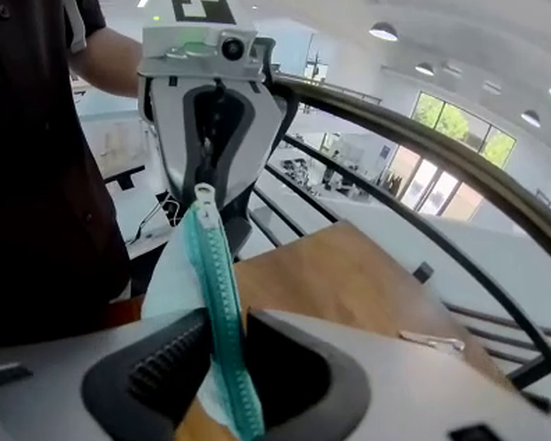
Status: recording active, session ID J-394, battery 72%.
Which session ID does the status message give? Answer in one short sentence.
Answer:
The session ID is J-394.
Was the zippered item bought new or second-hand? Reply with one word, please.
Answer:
Unknown
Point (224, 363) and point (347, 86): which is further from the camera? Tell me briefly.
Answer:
That's point (347, 86).
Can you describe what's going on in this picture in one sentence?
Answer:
Two grippers, one in the foreground and one opposite, are holding a teal zippered item above a brown surface, with a person in dark clothing at the left and a bright room with railings and windows behind.
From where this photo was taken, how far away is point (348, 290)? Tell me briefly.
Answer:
Estimated at 40.9 centimeters.
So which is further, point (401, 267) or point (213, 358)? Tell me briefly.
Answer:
The farther one is point (401, 267).
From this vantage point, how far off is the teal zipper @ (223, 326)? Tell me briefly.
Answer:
About 9.8 centimeters from the camera.
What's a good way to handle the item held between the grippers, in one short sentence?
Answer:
Hold the fabric end steady and pull the slider gently along the teeth so it doesn't snag.
